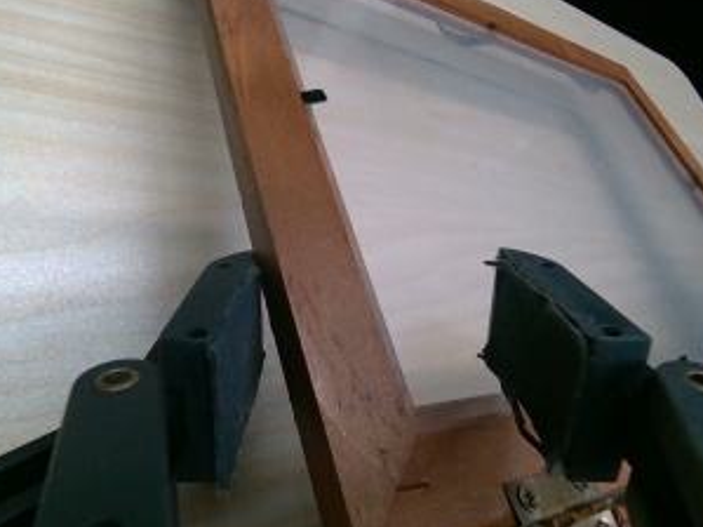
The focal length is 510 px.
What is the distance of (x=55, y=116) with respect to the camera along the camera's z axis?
0.126m

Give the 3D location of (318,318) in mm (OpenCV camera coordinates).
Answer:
(-5, 9, 82)

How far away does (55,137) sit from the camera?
0.123 m

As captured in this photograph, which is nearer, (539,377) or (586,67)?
(539,377)

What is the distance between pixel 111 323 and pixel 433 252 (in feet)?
0.358

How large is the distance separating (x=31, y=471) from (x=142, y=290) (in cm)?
6.0

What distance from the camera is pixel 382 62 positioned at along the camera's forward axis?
220mm

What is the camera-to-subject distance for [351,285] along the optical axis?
0.291 ft

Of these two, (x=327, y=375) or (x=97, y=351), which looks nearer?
(x=327, y=375)

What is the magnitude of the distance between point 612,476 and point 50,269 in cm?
11.4

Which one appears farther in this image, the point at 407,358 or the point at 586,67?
the point at 586,67

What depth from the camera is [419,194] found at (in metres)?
0.192

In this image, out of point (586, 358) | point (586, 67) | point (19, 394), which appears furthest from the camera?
point (586, 67)

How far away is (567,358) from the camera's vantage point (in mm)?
74

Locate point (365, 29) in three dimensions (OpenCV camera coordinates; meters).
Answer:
(0.006, -0.103, 0.225)

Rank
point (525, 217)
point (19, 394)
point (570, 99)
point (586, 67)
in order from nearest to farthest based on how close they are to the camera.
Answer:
point (19, 394) → point (525, 217) → point (570, 99) → point (586, 67)

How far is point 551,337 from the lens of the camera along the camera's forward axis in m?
0.078

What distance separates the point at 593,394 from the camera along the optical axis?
0.072m

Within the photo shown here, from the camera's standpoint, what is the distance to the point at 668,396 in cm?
6.4

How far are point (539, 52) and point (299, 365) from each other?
0.313 metres

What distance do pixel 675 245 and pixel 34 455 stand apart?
324 millimetres

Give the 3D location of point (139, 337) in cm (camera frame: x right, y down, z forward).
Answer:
(-4.8, 1.7, 11.3)

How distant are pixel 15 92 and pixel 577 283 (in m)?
0.134
